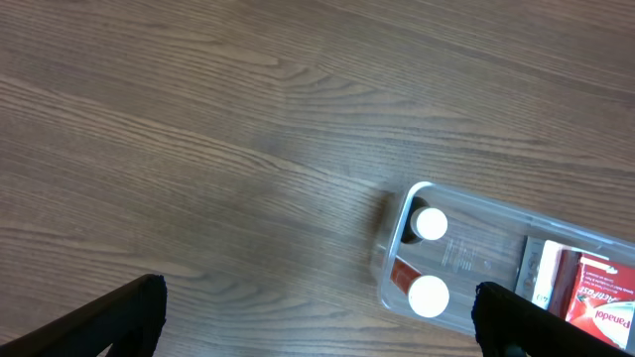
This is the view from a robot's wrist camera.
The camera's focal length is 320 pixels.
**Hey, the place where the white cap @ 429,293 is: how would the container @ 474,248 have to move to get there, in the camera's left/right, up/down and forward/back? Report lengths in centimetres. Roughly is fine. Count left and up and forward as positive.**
11, 0, -15

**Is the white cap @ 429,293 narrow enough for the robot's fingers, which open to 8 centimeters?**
Yes.

